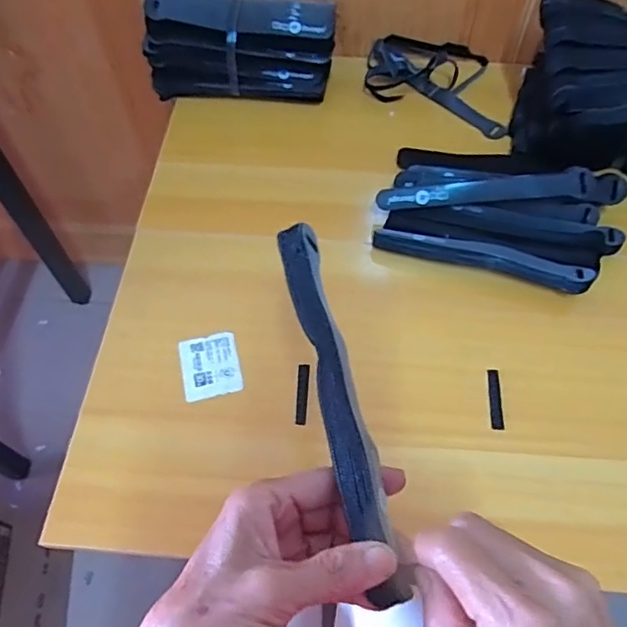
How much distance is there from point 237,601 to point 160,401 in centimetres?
26.9

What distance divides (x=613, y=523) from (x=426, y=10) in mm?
581

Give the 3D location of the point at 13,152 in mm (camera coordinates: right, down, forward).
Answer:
(-479, -256, 890)

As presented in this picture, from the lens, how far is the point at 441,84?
668 millimetres

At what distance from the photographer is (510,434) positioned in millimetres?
454

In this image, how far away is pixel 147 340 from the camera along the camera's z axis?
0.49 meters

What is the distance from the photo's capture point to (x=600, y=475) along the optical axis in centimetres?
43.7

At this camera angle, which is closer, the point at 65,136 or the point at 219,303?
the point at 219,303

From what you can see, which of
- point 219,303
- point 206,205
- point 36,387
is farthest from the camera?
point 36,387

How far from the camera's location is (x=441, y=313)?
52.0cm

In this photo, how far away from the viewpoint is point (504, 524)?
410 millimetres

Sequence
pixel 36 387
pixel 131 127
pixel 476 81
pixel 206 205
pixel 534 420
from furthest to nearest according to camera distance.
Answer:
1. pixel 36 387
2. pixel 131 127
3. pixel 476 81
4. pixel 206 205
5. pixel 534 420

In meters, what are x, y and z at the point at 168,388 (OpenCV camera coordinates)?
(-0.123, 0.063, 0.472)

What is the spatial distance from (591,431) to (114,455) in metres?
0.39

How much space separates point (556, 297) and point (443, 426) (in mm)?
173

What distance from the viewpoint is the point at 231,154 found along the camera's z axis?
66.0cm

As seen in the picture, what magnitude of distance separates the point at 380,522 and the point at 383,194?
36.7cm

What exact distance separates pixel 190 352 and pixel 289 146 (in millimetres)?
308

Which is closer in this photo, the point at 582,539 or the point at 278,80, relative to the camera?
the point at 582,539

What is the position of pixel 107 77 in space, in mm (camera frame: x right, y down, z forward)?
(-283, -325, 768)

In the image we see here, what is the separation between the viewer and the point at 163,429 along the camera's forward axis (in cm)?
45.9

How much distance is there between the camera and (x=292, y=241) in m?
0.31

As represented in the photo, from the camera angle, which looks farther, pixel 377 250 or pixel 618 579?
pixel 377 250
